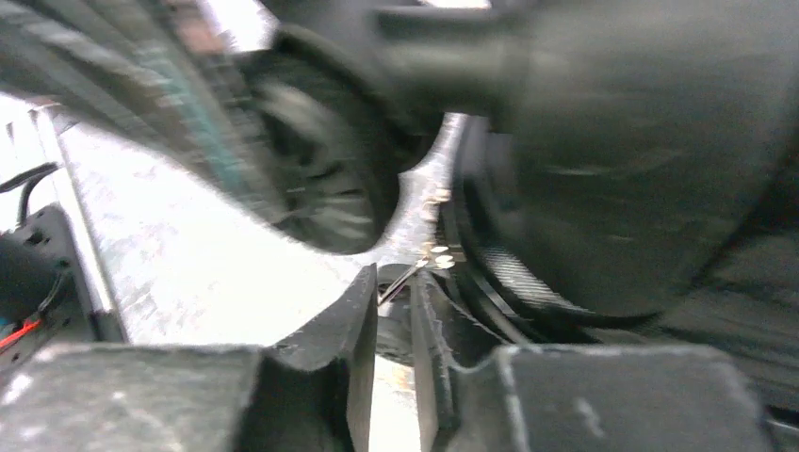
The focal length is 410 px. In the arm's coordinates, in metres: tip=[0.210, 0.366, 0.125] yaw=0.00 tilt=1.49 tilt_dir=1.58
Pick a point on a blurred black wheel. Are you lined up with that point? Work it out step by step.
Blurred black wheel: pixel (321, 180)
Where the gripper would land, going straight down: (393, 273)
Gap right in the image ≈ 0.002 m
Gap up in the image ≈ -0.017 m (measured parallel to the ground, though from here the point appears above the landing spot)
Image right, in the arm's axes = (cos(yaw), sin(yaw)) = (cos(0.00), sin(0.00)) = (1.000, 0.000)
Image up, in the arm's axes = (-sin(yaw), cos(yaw)) = (0.000, 1.000)
Move = gap right × image right + gap up × image up = 0.002 × (1.000, 0.000) + (-0.017) × (0.000, 1.000) = (0.002, -0.017) m
New position = tip + move = (0.210, 0.366) + (0.002, -0.017) = (0.212, 0.349) m
Distance to move = √(0.002² + (-0.017)²) = 0.017 m
Lined up (within 0.02 m)? 0.017 < 0.02, so yes
